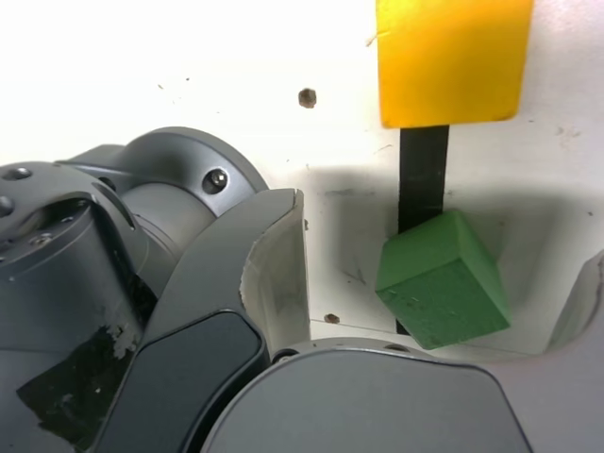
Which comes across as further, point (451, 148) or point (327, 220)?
point (327, 220)

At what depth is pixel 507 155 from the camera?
0.15 m

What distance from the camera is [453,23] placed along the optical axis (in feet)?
0.33

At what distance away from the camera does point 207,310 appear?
0.07 m

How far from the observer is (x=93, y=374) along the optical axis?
125 mm

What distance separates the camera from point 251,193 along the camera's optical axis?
0.618ft

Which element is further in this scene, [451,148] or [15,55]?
[15,55]

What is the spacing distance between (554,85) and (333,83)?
0.274 feet

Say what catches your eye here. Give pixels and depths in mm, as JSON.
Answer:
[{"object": "green cube", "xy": [444, 279], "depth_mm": 144}, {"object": "black strip", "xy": [422, 178], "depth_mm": 168}, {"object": "yellow cube", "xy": [452, 58], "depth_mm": 105}]

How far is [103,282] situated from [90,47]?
132 mm

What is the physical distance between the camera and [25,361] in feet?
0.37

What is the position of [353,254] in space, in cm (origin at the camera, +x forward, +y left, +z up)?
(20.2, -3.0, -1.5)

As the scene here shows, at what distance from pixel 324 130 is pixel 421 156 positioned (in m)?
0.04

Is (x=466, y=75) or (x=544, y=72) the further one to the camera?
(x=544, y=72)

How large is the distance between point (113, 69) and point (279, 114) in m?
0.09

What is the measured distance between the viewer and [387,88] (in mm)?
115

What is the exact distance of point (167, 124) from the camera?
19.5 cm

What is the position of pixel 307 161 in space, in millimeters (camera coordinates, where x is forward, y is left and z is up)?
(182, -4, 32)
